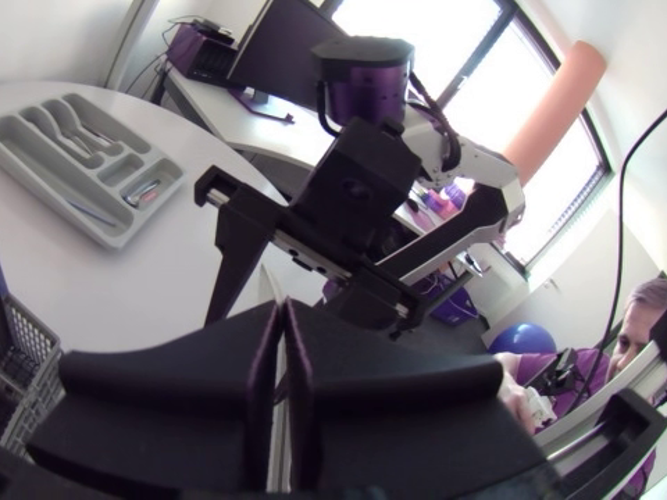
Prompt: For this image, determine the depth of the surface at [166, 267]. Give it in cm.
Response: 43.3 cm

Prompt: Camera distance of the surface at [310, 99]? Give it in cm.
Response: 142.0 cm

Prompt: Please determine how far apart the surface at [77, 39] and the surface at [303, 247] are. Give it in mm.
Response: 1094 mm

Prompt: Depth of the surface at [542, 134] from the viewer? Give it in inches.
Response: 71.3 in

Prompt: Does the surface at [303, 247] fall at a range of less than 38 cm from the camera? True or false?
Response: true

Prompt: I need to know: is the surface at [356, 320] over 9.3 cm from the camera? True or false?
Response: true

